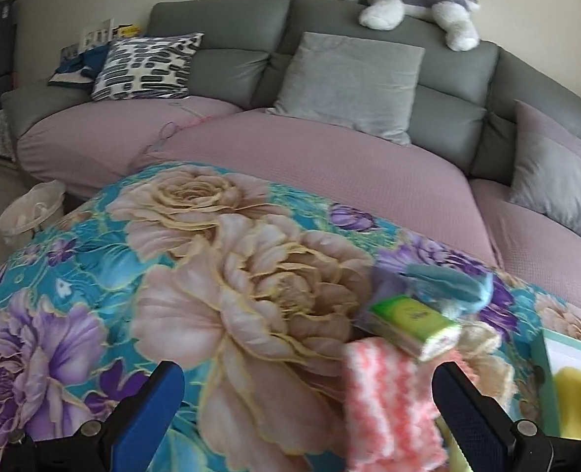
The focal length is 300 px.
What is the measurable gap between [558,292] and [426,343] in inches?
17.16

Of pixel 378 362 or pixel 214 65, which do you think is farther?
pixel 214 65

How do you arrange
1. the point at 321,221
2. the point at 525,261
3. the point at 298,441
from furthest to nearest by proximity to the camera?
the point at 525,261, the point at 321,221, the point at 298,441

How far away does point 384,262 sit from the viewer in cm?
34.7

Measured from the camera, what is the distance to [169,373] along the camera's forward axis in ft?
0.303

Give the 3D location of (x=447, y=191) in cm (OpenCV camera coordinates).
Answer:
(33.0, -10.3, 58.1)

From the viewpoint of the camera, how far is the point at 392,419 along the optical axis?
0.504ft

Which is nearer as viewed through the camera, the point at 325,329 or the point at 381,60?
the point at 325,329

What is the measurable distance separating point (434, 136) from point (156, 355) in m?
0.933

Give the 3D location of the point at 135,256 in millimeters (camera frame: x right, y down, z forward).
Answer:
(-161, 17, 285)

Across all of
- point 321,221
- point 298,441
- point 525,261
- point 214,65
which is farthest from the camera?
point 214,65

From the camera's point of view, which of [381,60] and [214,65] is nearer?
[381,60]

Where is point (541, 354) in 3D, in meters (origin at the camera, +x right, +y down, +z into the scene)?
(0.277, 0.119, 0.228)

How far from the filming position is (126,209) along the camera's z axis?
0.355 meters

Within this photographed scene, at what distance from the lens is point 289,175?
0.510 m

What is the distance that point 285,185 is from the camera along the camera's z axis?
0.477 meters

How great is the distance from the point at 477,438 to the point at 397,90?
89.6 cm

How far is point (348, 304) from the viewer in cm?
28.6

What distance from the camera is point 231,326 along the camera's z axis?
0.248m

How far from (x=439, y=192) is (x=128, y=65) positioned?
1.108m

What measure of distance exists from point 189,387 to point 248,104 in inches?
41.43

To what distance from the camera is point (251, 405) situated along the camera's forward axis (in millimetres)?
196

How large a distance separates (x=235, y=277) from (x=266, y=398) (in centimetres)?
12.5
